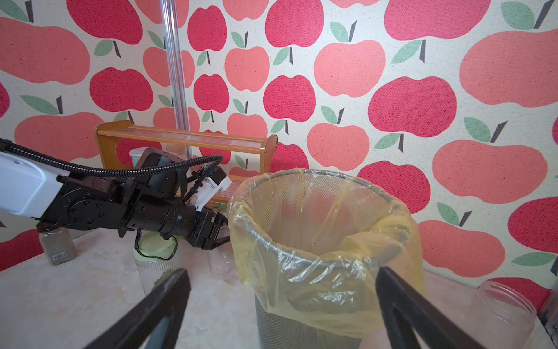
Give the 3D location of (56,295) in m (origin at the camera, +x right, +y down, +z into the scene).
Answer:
(-0.493, 0.261, 0.431)

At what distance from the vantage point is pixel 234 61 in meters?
0.700

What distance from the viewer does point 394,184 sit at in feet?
1.831

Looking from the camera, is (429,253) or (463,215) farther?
(429,253)

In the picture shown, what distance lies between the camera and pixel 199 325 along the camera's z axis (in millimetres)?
384

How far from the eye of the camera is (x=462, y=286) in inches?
19.26

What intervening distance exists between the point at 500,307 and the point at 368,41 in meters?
0.546

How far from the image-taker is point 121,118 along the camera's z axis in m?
0.687

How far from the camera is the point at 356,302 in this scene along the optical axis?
178 millimetres

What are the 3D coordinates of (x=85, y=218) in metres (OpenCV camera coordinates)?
(-0.244, 0.058, 0.243)

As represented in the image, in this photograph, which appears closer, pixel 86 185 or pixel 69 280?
pixel 86 185

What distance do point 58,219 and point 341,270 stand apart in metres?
0.322

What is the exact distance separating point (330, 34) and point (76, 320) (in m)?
0.845

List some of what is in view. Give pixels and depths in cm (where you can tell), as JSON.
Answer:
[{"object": "brown-capped jar", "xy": [57, 247], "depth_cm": 48.8}, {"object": "pale green lid", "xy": [155, 251], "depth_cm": 37.2}, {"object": "tall slim tube", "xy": [504, 308], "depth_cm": 25.8}, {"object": "short clear jar", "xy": [222, 263]}, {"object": "yellow bag", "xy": [317, 235], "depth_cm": 41.8}]

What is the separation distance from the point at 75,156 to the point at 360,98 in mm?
869

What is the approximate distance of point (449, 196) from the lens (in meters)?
0.505

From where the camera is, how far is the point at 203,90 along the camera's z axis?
79.7cm

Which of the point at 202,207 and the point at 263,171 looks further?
the point at 263,171
